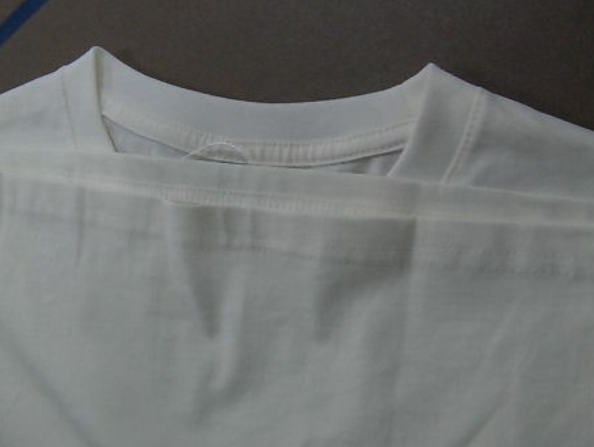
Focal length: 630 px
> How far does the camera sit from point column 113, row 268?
Depth: 29.8 centimetres.
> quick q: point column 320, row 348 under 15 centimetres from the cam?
no
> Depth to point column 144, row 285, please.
Close to 29.2 centimetres.
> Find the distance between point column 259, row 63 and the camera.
It's roughly 28.2 centimetres from the lens.
